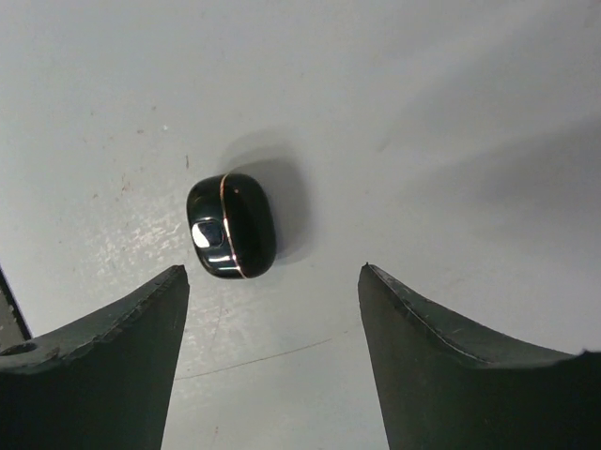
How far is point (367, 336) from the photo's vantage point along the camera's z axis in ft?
0.451

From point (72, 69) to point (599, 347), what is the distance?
30.5 centimetres

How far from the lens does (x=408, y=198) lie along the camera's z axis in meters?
0.176

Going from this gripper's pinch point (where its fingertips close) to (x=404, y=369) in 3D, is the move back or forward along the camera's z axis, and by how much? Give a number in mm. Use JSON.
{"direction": "back", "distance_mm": 49}

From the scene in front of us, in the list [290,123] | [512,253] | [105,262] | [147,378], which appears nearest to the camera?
[147,378]

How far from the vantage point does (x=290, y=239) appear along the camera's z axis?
0.206 m

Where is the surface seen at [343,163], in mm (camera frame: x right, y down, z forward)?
(19, -28, 185)

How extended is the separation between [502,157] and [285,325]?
0.132 metres

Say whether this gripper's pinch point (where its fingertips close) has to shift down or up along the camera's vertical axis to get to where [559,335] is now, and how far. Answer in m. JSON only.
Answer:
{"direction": "down", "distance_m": 0.026}

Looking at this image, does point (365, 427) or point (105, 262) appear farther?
point (105, 262)

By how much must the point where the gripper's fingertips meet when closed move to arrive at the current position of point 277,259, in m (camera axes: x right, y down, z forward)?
(-0.002, 0.000, 0.063)

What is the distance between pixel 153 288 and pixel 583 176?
15.1 centimetres

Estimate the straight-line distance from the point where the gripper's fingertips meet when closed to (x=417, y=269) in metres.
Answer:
0.070

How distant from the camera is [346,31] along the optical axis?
0.558ft

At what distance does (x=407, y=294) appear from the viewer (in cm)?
11.2

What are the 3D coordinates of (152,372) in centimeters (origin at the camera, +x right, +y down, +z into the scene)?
(-3.9, 3.9, 10.2)

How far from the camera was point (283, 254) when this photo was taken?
21.0 centimetres

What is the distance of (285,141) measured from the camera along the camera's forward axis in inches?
7.63

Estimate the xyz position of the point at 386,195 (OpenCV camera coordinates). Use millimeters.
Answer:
(37, -13, 180)

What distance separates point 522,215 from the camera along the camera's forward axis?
160 millimetres

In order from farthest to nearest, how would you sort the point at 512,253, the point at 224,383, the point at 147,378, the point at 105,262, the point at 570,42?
the point at 105,262 > the point at 224,383 > the point at 512,253 > the point at 570,42 > the point at 147,378

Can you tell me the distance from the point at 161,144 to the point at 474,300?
18.0cm

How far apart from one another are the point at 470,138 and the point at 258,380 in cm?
17.3

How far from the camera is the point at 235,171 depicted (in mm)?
210

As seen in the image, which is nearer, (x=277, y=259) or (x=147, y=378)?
(x=147, y=378)

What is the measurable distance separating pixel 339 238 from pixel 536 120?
0.091 metres

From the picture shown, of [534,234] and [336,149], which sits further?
[336,149]
